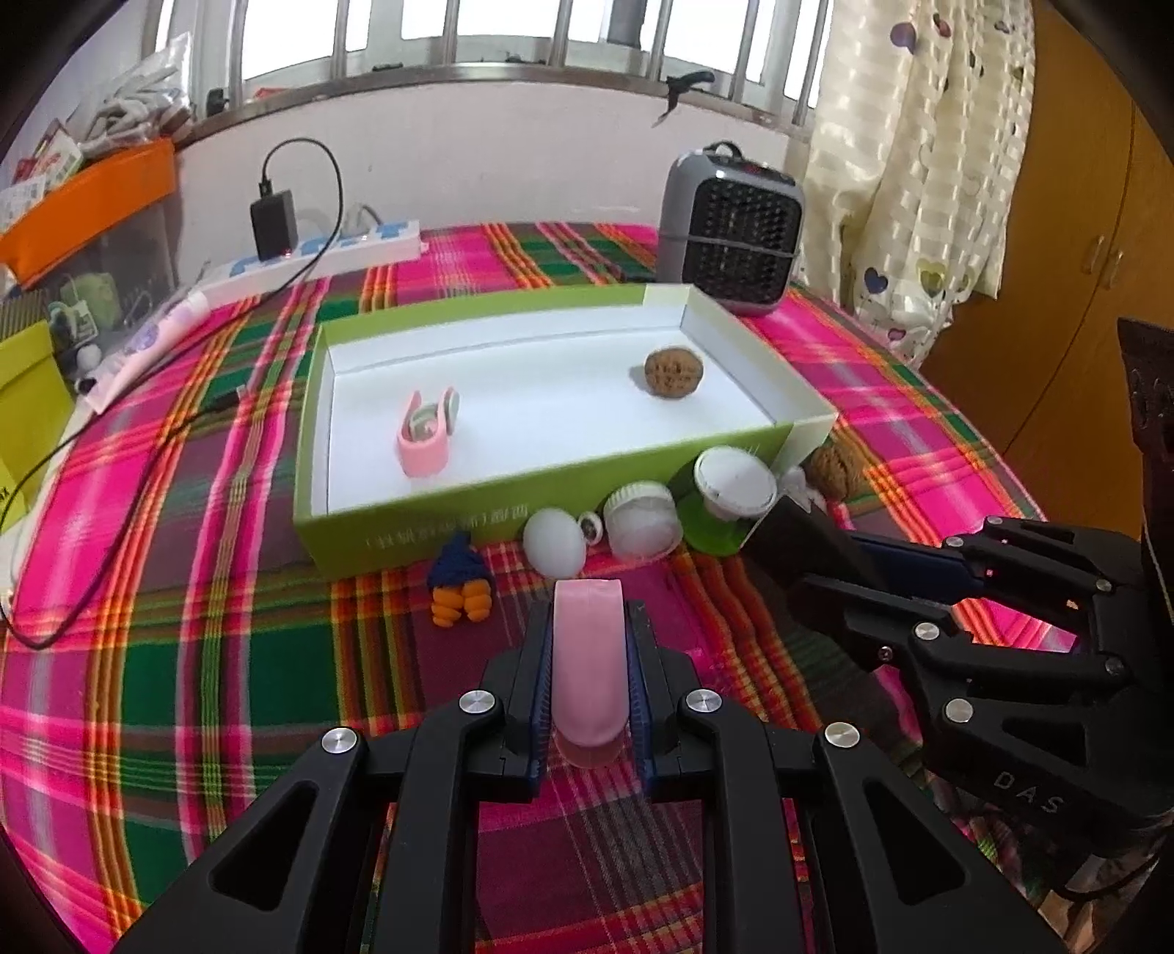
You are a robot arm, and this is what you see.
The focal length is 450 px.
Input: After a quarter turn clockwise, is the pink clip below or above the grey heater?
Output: Above
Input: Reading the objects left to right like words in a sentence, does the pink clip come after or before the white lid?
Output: Before
